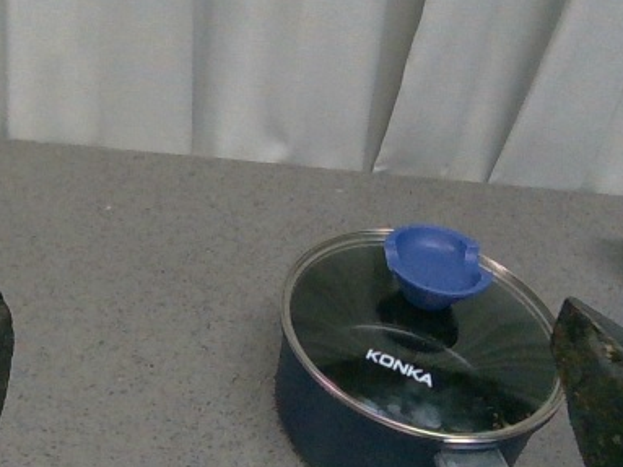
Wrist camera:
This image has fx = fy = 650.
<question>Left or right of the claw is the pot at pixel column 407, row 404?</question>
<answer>Right!</answer>
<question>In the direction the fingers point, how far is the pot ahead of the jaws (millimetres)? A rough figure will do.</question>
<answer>158 mm in the pointing direction.</answer>
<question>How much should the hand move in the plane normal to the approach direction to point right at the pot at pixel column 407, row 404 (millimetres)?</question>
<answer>Move 89 mm to the right and 192 mm down.</answer>
